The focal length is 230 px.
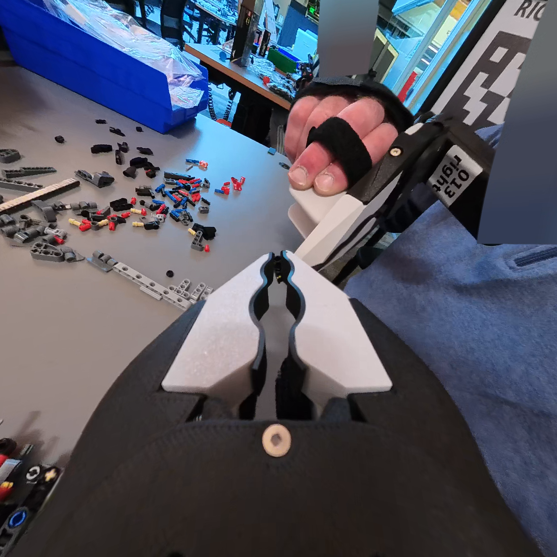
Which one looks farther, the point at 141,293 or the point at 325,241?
the point at 141,293

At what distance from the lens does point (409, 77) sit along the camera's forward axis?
396.9cm

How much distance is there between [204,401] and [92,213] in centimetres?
31.0

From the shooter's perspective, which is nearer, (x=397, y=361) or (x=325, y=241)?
(x=397, y=361)

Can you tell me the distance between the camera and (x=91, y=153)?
345 millimetres

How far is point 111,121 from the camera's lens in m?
0.43

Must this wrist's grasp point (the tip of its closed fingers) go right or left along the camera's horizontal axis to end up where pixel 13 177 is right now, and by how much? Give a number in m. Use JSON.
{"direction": "left", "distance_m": 0.301}

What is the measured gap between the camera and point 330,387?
0.210 ft

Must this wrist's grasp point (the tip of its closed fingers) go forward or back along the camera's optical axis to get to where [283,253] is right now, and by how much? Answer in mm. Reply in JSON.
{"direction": "back", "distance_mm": 23}

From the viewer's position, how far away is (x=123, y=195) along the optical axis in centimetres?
31.8

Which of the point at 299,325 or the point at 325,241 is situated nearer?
the point at 299,325

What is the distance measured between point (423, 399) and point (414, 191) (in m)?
0.39

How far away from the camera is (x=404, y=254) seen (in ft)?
1.07

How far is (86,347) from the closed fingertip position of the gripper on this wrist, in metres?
0.18

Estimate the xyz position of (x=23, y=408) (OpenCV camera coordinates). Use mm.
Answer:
(-168, 86, 154)

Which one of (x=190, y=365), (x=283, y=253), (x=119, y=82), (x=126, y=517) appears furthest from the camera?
(x=119, y=82)

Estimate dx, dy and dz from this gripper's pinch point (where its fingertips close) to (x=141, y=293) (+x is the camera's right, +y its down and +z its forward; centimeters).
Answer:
(-14.0, 3.0, 8.7)

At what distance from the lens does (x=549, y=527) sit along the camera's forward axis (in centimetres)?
15.1

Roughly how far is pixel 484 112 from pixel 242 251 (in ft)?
1.86

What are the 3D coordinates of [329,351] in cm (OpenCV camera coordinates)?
(1.6, 2.3, 7.3)

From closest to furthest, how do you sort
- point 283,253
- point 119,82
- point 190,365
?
point 190,365, point 283,253, point 119,82

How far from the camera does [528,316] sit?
7.93 inches

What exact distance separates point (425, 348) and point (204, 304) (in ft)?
0.81

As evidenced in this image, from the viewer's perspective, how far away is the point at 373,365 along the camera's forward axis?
0.07m

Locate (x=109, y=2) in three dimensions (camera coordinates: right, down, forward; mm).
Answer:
(-1187, -1935, 1638)

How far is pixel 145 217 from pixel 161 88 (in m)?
0.27

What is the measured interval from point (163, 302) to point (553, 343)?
0.34 metres
